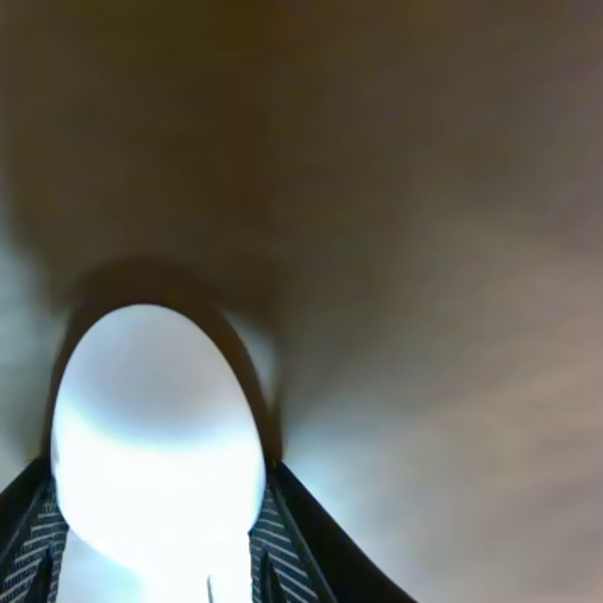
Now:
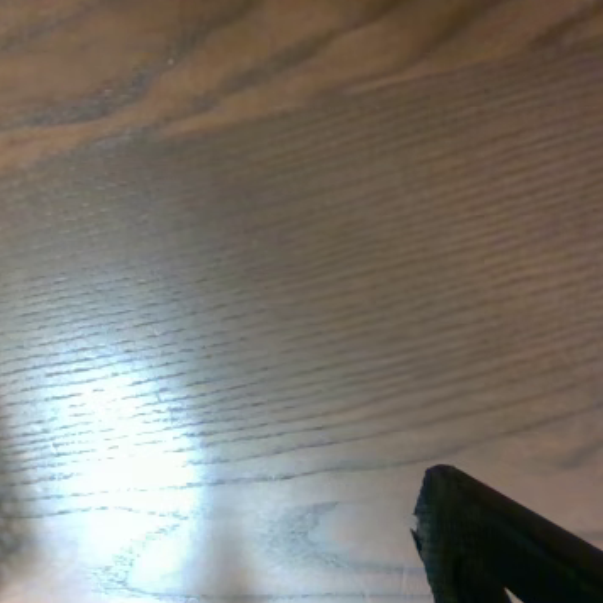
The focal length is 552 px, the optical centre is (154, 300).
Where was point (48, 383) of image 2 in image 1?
out of view
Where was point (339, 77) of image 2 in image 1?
out of view
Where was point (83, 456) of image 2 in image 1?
out of view
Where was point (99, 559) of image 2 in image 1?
out of view
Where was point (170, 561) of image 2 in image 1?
out of view
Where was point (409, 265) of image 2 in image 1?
out of view
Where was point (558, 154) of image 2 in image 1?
out of view
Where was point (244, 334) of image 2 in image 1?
out of view
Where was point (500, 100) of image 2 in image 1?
out of view
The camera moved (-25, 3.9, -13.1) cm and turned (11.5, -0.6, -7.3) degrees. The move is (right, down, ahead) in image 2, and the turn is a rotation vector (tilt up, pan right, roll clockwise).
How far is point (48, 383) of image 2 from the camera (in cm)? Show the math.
Same point in image 1: out of view, so can't triangulate
Depth ≈ 25.7 cm
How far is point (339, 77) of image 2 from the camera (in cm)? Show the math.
Same point in image 1: out of view, so can't triangulate
Depth ≈ 20.9 cm
